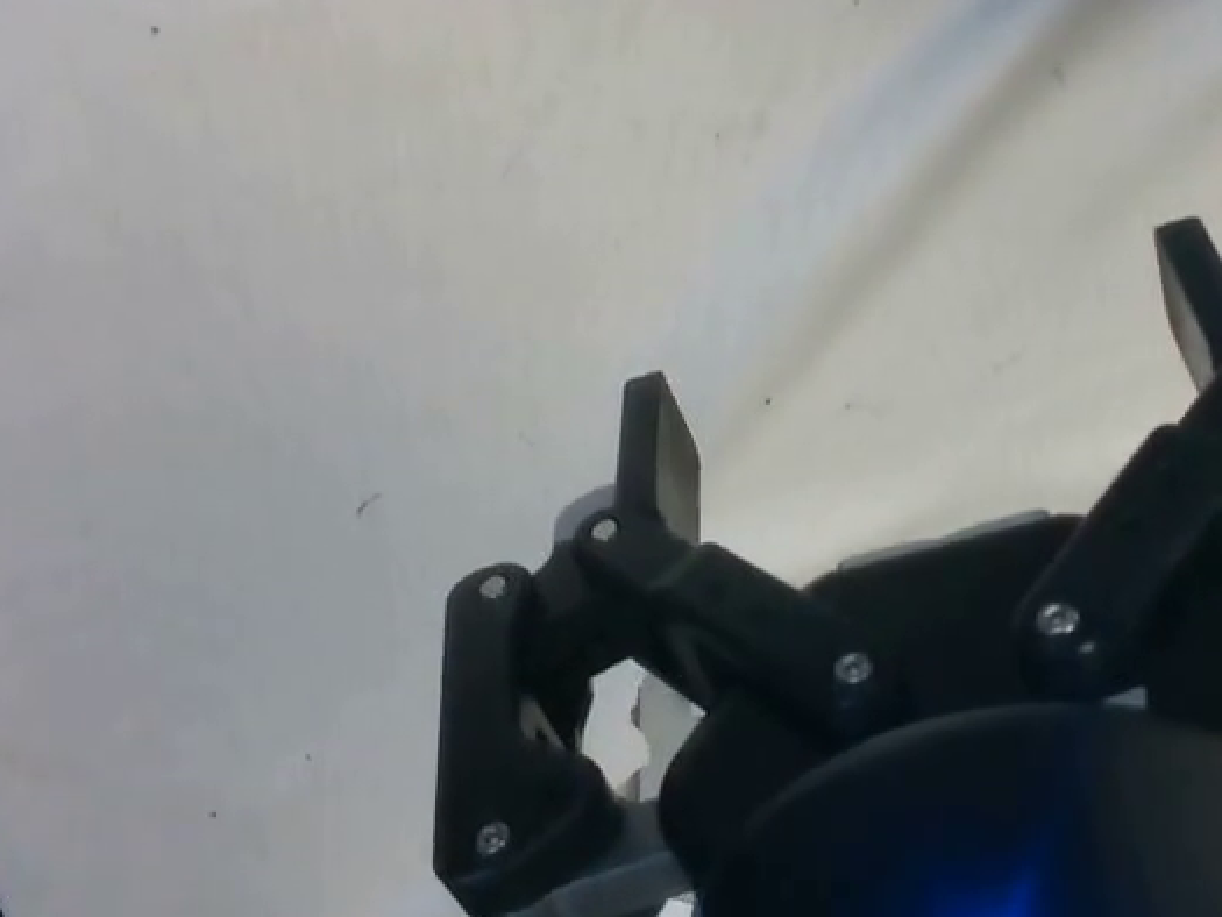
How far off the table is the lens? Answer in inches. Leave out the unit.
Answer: 21.5
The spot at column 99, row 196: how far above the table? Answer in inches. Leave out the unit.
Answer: 0.0
